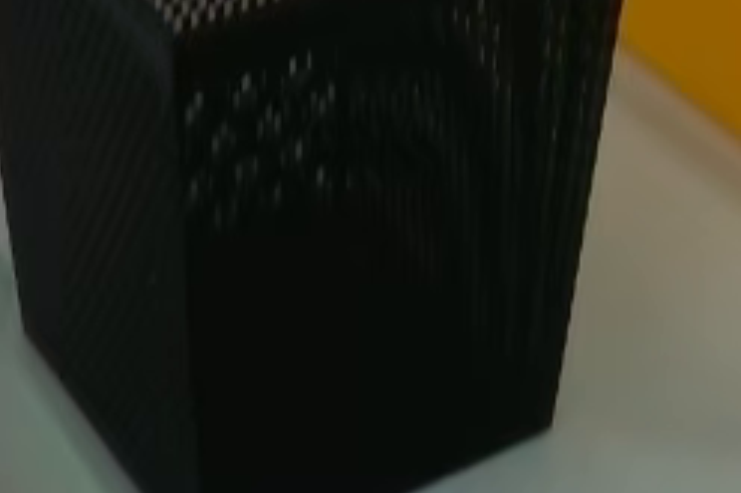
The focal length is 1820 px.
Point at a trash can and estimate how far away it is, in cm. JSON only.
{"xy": [246, 324], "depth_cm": 26.8}
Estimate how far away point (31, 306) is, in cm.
32.6
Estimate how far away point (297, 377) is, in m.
0.284
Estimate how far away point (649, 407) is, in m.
0.345
